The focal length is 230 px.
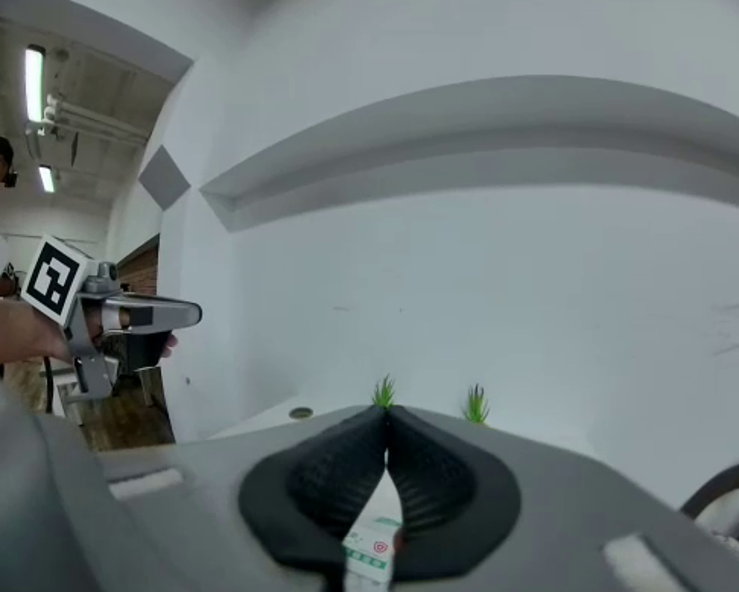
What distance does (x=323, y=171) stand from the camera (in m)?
0.665

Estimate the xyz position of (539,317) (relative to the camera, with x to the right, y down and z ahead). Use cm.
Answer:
(35.7, 4.6, 41.1)

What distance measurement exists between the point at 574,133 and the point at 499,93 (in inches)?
8.78

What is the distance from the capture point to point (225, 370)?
893 mm

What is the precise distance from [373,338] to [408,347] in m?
0.096

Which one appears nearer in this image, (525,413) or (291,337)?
(525,413)

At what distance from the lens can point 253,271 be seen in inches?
32.35

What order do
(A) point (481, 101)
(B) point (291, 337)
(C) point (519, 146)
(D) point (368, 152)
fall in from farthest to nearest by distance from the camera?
(B) point (291, 337), (D) point (368, 152), (C) point (519, 146), (A) point (481, 101)

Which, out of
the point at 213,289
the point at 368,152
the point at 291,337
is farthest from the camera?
the point at 213,289

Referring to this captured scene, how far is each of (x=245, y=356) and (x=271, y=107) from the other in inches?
34.93

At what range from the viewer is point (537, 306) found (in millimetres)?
412

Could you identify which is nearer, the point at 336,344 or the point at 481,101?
the point at 481,101

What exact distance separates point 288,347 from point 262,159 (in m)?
0.601

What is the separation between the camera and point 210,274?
0.844 meters

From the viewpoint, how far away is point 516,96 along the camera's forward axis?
318mm

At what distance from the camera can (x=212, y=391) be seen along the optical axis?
32.65 inches

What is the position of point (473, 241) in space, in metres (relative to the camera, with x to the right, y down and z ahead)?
(0.232, -0.123, 0.474)

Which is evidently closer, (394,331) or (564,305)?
(564,305)

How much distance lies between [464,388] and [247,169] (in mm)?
912

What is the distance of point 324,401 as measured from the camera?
0.668 meters

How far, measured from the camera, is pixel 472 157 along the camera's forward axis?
1.529ft

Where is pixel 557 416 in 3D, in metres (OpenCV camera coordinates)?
(0.415, 0.273, 0.384)

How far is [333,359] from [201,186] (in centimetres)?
82.5
